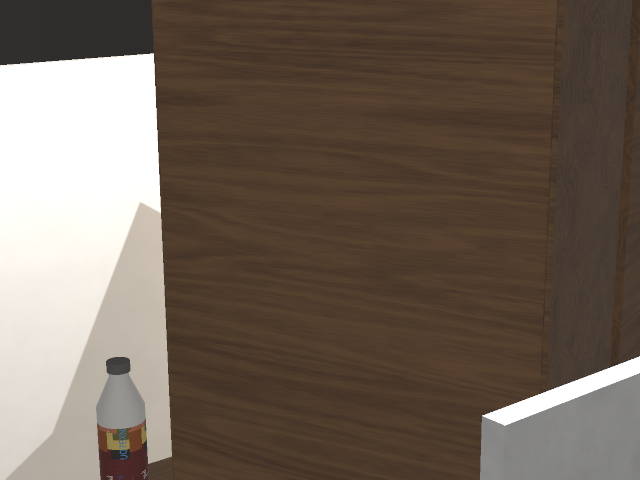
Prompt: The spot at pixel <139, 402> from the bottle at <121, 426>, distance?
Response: Best guess: 4 cm.

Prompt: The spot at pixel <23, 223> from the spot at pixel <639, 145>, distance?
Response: Best guess: 87 cm.

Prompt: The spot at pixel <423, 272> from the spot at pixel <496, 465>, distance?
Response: Best guess: 34 cm.

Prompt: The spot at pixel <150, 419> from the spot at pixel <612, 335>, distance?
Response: Best guess: 86 cm.

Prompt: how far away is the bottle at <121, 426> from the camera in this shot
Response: Looks like 142 cm.

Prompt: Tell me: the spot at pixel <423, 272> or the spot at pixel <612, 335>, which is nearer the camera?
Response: The spot at pixel <423, 272>, I think.

